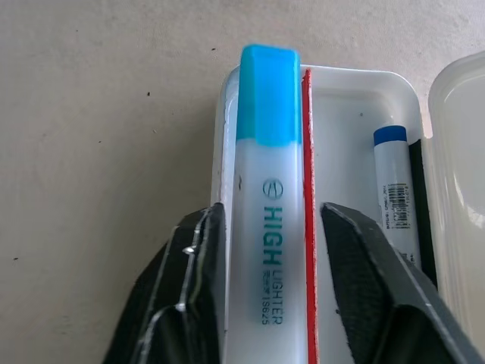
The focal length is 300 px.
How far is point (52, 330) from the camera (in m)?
0.117
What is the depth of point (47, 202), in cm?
12.9
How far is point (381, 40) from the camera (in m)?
0.153
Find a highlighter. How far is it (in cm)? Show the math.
Pixel: (264, 136)
Endpoints: (233, 204), (303, 204)
Size in the image = 303 − 233 = 70 px
Real size ≈ 2.3 cm
Depth = focal length × real size / size in the image = 300 × 2.3 / 70 = 9.9 cm
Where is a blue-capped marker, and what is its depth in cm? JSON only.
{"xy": [395, 189], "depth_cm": 12.5}
